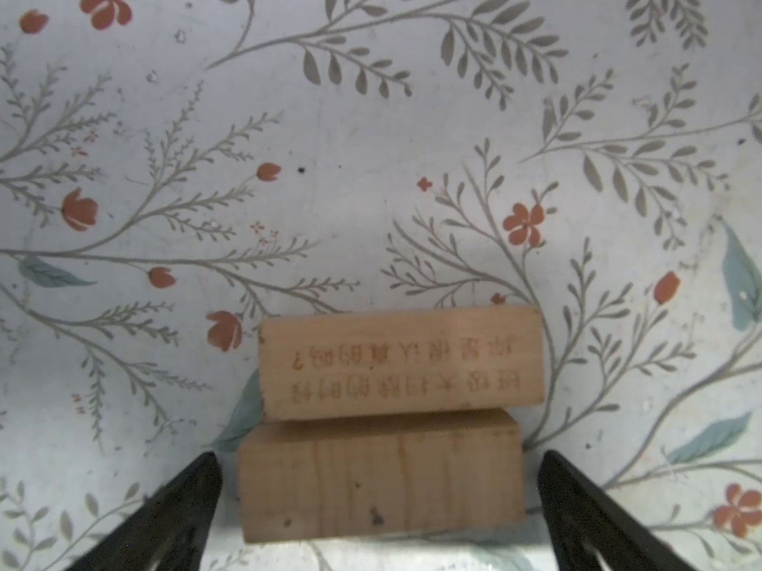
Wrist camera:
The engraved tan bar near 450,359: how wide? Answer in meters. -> 0.025
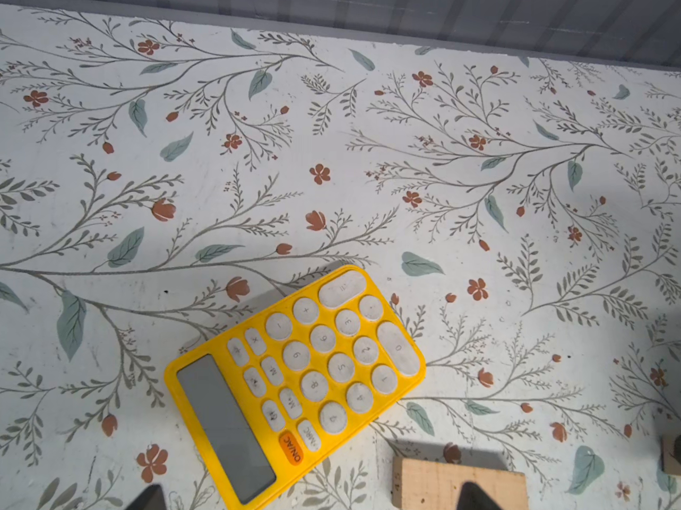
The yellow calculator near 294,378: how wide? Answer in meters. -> 0.085
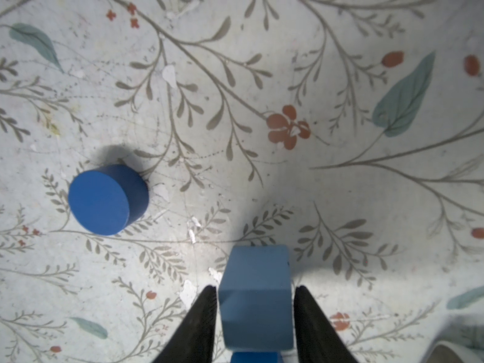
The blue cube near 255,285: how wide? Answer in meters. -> 0.029
